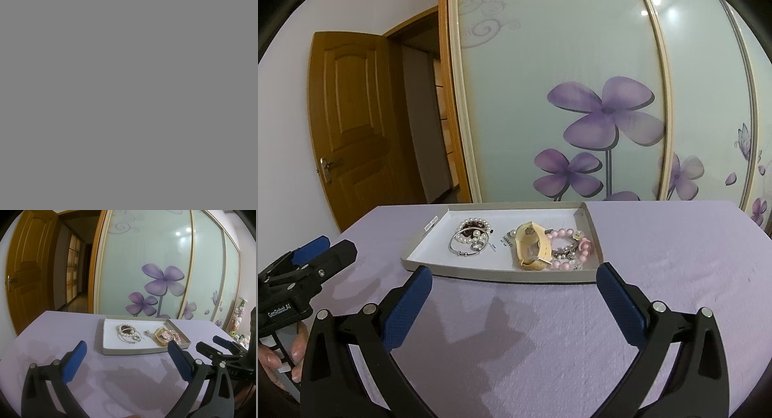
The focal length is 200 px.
The distance from the camera to the sliding wardrobe at (579, 96) is 0.601 m.
The depth of the lilac tablecloth at (659, 257) is 0.240 m.
Measured point to point, the surface at (388, 230) and the lilac tablecloth at (659, 257) are 0.554 m apart.
The distance of the sliding wardrobe at (579, 96) from the strap at (531, 245) is about 0.582 m.
Along the camera's viewing axis, the surface at (641, 261) is 0.242 m out.
